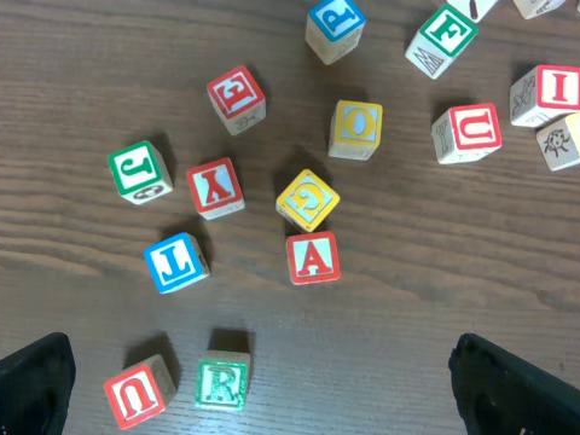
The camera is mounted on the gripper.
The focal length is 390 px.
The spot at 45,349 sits 8.2 cm from the camera.
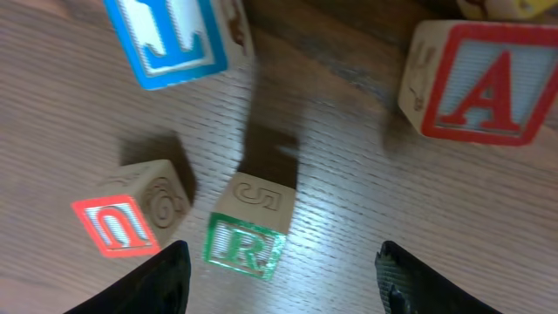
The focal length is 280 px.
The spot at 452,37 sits 6.8 cm from the camera.
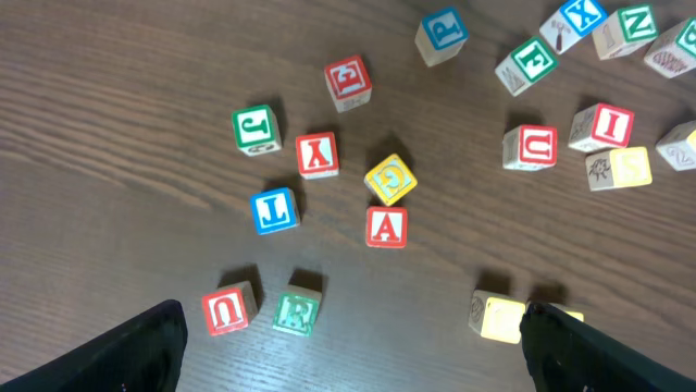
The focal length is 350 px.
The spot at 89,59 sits 30.6 cm from the camera.
